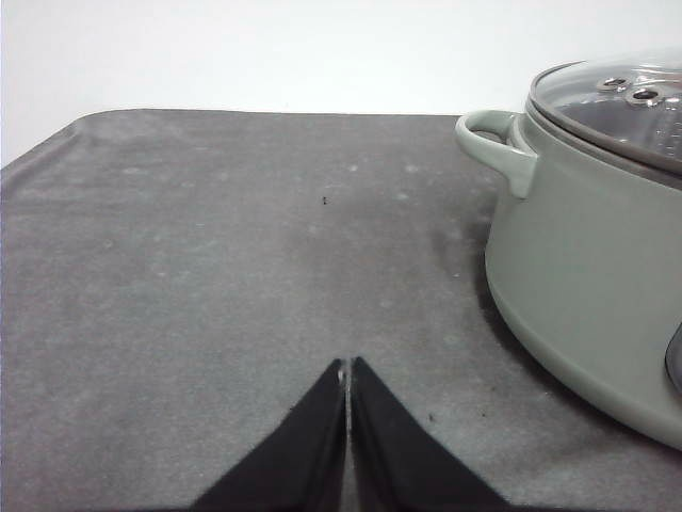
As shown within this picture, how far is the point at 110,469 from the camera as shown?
0.745 ft

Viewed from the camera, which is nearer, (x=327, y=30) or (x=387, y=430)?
(x=387, y=430)

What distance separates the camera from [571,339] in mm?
235

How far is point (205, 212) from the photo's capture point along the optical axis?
0.446m

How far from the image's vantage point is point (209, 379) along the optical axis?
276mm

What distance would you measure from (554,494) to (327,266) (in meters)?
0.216

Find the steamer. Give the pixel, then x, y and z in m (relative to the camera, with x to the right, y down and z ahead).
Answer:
(591, 257), at (0.105, 0.001, 0.216)

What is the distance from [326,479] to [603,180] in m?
0.183

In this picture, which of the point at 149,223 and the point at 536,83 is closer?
the point at 536,83

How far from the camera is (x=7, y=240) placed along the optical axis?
15.68 inches

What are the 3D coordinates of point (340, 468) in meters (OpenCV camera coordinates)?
(-0.003, 0.041, 0.093)

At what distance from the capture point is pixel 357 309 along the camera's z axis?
33.1 centimetres

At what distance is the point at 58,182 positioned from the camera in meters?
0.493

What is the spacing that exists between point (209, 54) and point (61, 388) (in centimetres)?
53.6

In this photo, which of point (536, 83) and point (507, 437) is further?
point (536, 83)

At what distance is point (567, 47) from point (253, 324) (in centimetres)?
60.8

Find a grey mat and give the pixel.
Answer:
[214, 268]

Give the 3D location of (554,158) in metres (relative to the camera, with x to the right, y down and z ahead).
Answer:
(0.094, -0.046, 0.229)

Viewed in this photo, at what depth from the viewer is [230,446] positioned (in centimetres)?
24.0
